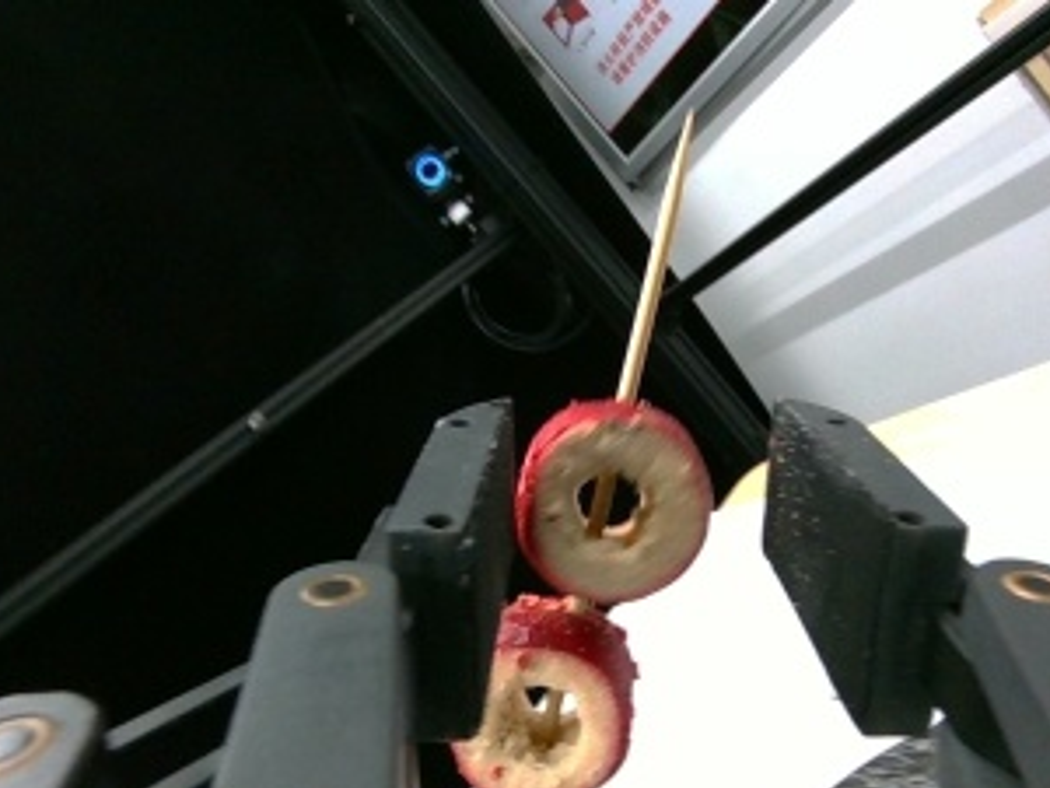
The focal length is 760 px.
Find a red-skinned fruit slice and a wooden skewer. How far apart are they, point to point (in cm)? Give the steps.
Red-skinned fruit slice: pixel (624, 439), depth ≈ 10.6 cm
Wooden skewer: pixel (603, 513), depth ≈ 10.9 cm
Offset across the image ≈ 1.1 cm
Depth offset = 10.9 - 10.6 = 0.3 cm
Distance = √(offset across the image² + depth offset²) = √(1.1² + 0.3²) = 1.1 cm
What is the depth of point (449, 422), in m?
0.103
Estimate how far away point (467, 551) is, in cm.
7.6
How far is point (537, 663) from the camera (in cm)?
11.4
